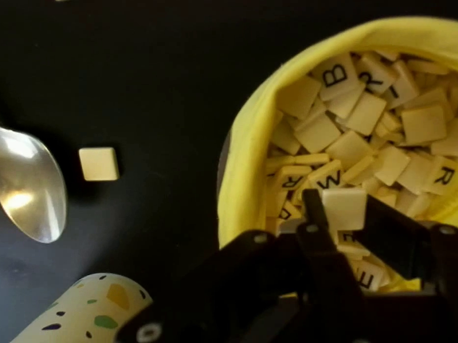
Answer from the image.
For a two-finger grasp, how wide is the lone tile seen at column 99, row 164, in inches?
0.8 inches.
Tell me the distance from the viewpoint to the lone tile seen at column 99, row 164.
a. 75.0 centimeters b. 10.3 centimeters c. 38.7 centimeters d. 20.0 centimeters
d
